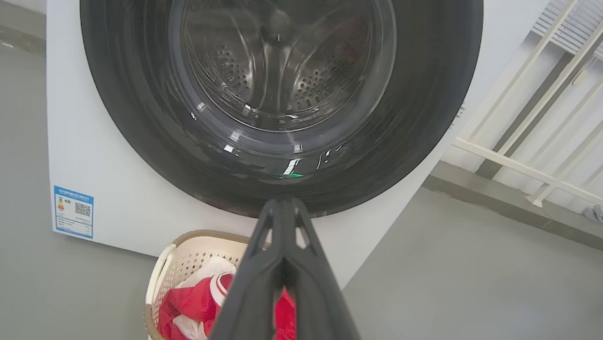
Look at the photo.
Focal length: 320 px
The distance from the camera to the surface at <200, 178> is 46 cm.
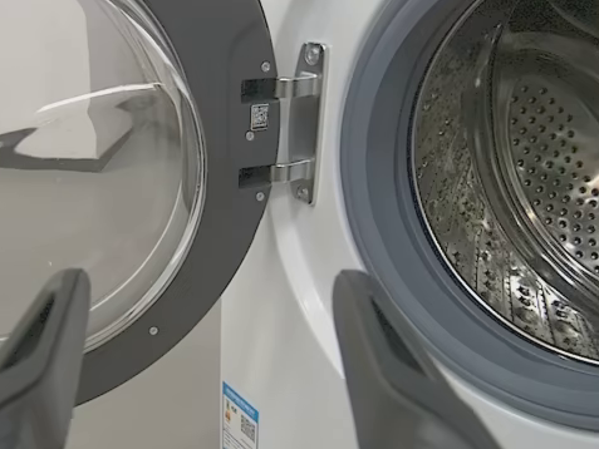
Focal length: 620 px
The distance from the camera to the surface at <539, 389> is 46 cm.
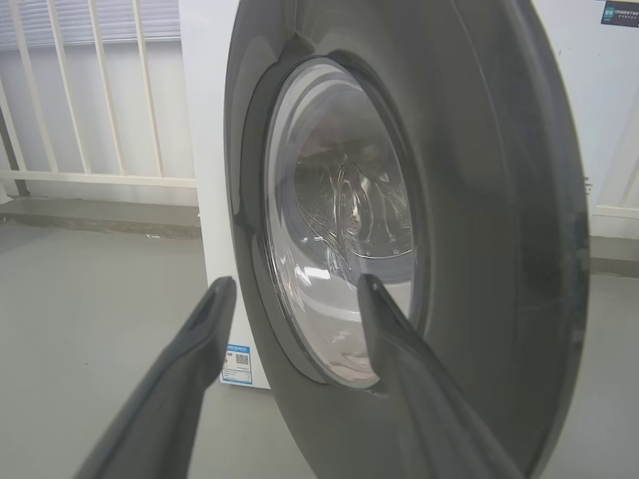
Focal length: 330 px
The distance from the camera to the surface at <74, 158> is 126 cm.
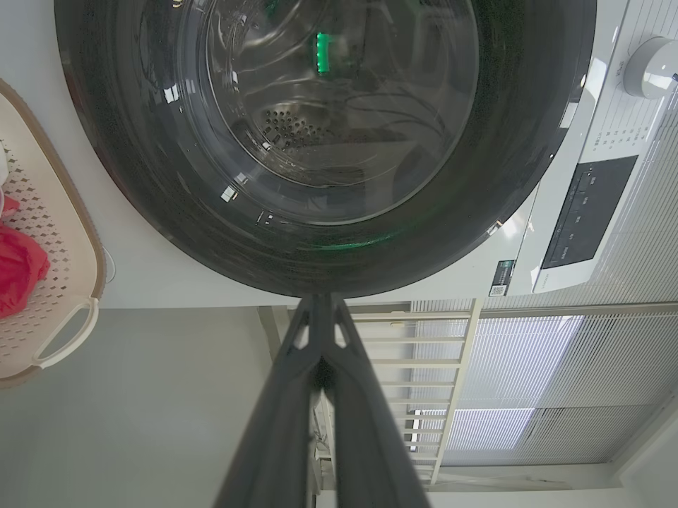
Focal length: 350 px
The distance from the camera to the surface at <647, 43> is 33 cm.
